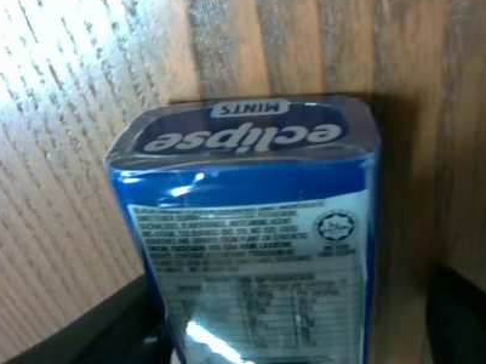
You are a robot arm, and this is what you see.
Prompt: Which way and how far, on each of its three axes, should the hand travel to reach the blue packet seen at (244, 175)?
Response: 0.006 metres to the left; 0.045 metres up; 0.024 metres back

